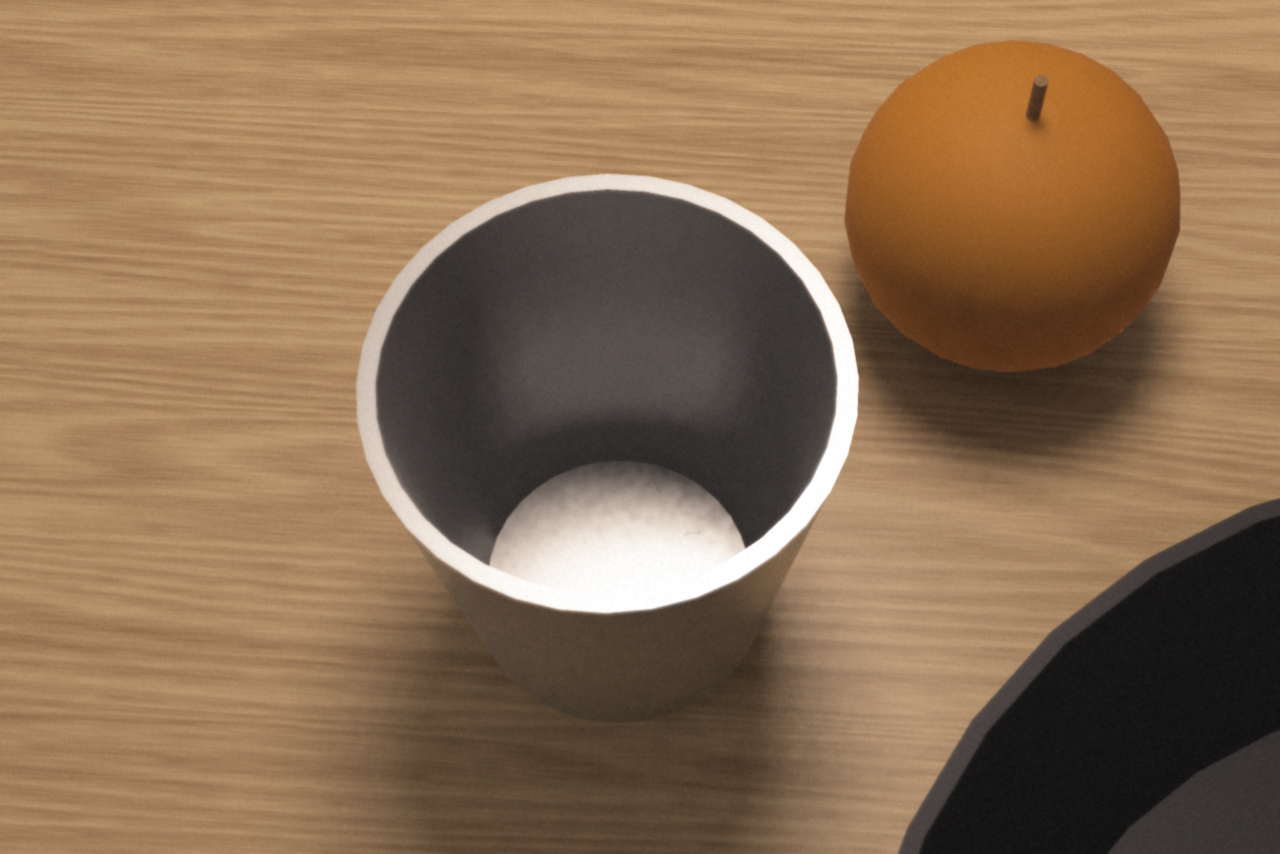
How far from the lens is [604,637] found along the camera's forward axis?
12.95 inches

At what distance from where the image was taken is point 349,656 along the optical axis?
0.396 metres

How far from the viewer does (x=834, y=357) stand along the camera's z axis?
335 mm

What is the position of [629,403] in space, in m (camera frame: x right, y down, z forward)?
(-0.002, -0.004, 0.395)

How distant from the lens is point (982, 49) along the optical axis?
1.299 feet

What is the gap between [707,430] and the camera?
39.3cm

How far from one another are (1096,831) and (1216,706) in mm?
31

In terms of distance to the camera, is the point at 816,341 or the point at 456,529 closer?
the point at 816,341

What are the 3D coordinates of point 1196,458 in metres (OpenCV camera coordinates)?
(0.108, 0.006, 0.413)

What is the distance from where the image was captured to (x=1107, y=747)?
36.2 centimetres

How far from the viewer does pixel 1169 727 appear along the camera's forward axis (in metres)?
0.369

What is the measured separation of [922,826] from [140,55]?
0.247 m

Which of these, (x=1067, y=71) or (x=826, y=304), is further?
(x=1067, y=71)

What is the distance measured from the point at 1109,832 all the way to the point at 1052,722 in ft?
0.107

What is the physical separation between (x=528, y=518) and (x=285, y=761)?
0.209 feet

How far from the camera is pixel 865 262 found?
15.72 inches

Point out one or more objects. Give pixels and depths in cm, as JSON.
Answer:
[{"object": "cup", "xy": [609, 431], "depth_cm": 40.2}]
